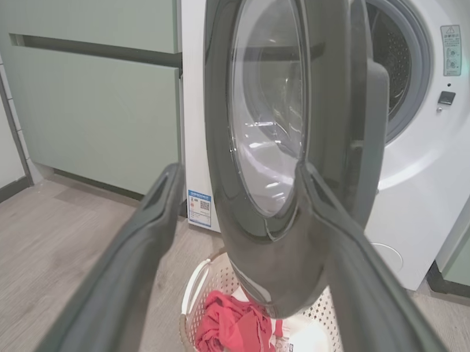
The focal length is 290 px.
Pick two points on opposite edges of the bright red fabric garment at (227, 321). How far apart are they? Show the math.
True size: about 12.3 cm
Endpoints: (201, 321), (271, 321)
Apparent size = 271 - 201 = 70 px
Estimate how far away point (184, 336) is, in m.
0.415
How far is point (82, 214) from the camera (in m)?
0.870
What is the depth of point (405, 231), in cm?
59.2
